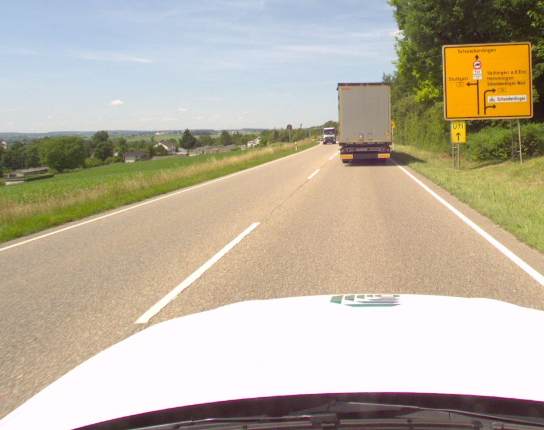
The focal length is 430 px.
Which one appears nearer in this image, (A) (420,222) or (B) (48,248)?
(A) (420,222)

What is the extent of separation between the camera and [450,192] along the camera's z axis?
10.2 meters

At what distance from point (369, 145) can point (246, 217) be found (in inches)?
611

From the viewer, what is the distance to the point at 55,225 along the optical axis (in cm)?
980

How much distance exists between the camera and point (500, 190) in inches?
376

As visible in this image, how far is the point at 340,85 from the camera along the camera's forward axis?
62.4 feet

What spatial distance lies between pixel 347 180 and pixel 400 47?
2559cm

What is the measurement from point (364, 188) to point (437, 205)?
3.48 meters

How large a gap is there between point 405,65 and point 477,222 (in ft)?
104

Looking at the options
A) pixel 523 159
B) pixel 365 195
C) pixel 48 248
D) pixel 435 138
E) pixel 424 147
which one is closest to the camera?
pixel 48 248

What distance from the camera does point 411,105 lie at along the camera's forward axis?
139 feet

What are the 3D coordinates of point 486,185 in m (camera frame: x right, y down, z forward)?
(5.78, -0.68, 10.76)

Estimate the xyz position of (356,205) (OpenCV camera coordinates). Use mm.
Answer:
(1848, -176, 9187)

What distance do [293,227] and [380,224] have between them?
146 centimetres

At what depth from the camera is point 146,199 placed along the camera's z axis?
13.2 metres

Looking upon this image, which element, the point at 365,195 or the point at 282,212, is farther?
the point at 365,195

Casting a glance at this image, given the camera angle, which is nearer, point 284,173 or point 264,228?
point 264,228

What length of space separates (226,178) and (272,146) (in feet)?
87.0

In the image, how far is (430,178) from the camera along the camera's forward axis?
13830 millimetres

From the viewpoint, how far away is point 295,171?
19096 millimetres

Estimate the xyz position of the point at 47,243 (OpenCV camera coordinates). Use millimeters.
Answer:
(-3469, 350, 7938)

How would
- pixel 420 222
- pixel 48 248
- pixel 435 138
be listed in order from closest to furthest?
pixel 420 222
pixel 48 248
pixel 435 138

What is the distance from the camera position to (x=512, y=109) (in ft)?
49.8
